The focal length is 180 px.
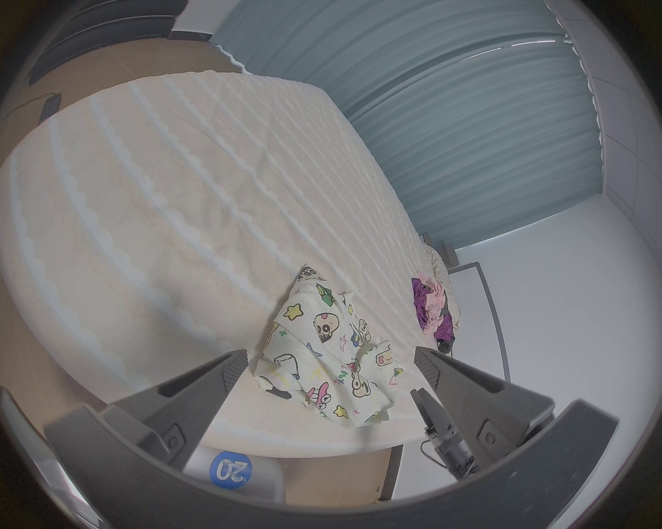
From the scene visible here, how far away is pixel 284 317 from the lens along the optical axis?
0.203 metres

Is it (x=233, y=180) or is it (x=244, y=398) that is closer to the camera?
(x=244, y=398)

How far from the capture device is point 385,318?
0.483 m

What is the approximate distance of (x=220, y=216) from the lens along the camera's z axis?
21.0 centimetres

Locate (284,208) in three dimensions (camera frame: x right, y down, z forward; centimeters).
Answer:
(-8.2, -10.0, 30.7)

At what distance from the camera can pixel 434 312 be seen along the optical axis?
0.780 meters

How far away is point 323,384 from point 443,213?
193.4 centimetres

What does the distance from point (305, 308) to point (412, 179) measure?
65.67 inches

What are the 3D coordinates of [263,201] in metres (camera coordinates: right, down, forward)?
(-0.109, -0.104, 0.275)

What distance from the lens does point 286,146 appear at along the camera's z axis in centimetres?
36.8

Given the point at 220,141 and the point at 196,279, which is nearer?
the point at 196,279

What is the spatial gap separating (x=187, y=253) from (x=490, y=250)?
2303 millimetres

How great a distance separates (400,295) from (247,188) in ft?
1.928

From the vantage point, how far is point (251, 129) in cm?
29.6

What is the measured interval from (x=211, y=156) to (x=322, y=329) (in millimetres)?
300

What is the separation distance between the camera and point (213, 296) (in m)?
0.177

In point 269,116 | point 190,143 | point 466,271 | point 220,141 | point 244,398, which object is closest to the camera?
point 244,398

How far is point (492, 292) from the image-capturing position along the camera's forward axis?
125.8 centimetres

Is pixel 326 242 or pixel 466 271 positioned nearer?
pixel 326 242

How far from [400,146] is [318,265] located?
1.482 metres

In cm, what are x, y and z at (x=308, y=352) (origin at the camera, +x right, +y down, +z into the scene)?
(-2.3, 9.5, 18.2)

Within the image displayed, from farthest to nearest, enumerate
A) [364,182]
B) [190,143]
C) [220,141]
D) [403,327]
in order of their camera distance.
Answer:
[364,182]
[403,327]
[220,141]
[190,143]

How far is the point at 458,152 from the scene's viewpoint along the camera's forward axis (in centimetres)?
113.0
